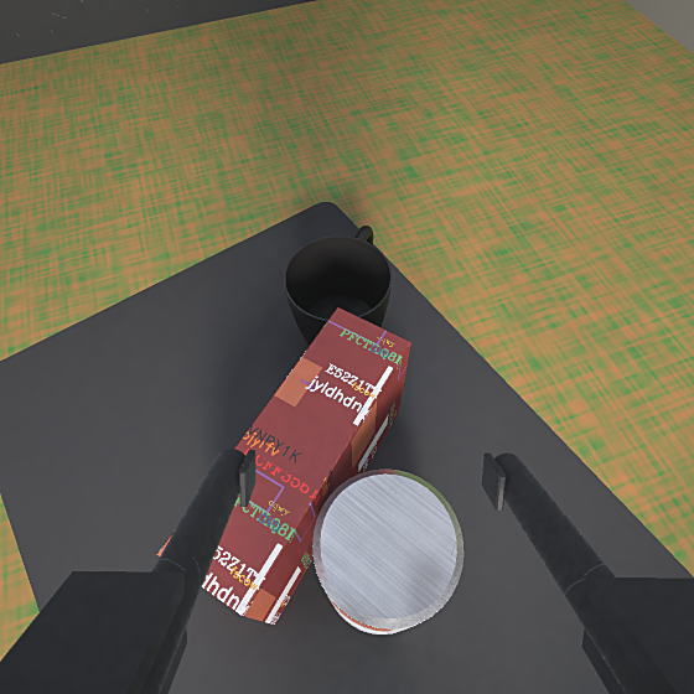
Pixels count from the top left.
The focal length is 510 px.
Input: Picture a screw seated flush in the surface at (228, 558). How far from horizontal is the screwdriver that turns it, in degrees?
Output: 90
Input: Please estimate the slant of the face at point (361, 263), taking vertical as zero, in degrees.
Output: 5
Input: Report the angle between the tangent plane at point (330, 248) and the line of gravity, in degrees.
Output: 3
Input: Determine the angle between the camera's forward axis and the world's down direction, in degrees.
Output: 31
